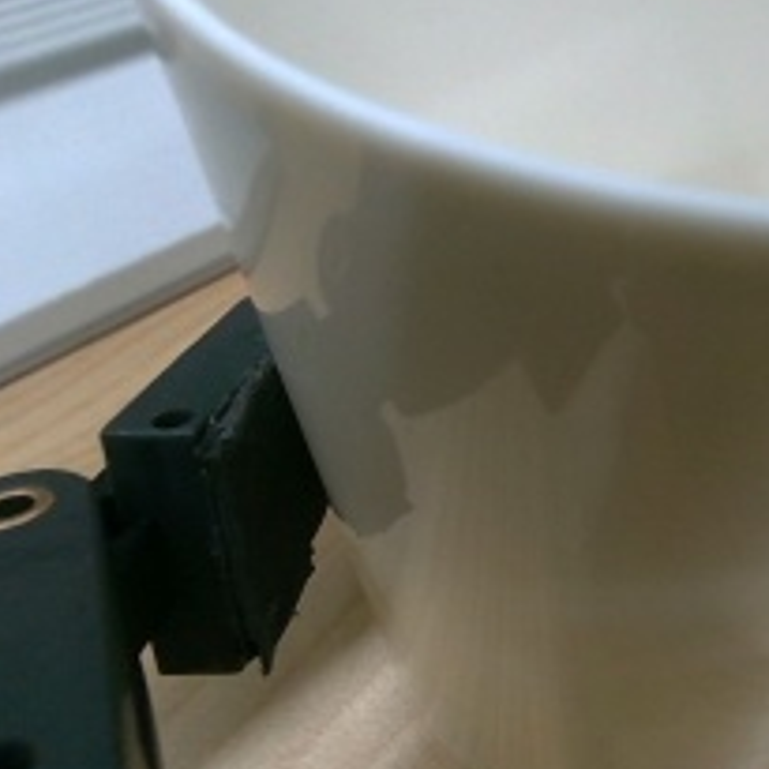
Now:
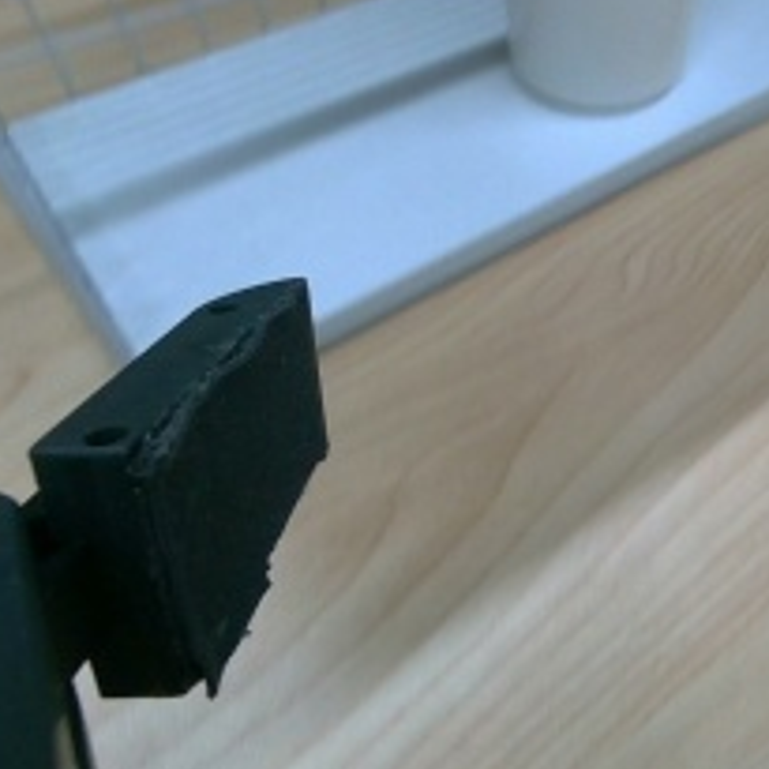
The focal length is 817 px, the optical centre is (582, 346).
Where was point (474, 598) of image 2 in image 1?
out of view
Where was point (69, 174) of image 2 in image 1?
out of view
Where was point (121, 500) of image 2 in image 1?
on the gripper
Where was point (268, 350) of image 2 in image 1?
on the gripper
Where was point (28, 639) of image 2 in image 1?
on the gripper
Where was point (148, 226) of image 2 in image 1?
out of view
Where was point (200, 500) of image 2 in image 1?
on the gripper
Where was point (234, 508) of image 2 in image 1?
on the gripper
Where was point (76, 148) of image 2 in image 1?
out of view
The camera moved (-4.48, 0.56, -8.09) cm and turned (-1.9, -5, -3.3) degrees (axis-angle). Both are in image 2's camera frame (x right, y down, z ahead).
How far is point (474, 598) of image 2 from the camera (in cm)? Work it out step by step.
In image 1: out of view, so can't triangulate
Depth ≈ 19.4 cm
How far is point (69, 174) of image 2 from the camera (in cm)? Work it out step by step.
In image 1: out of view, so can't triangulate
Depth ≈ 26.7 cm
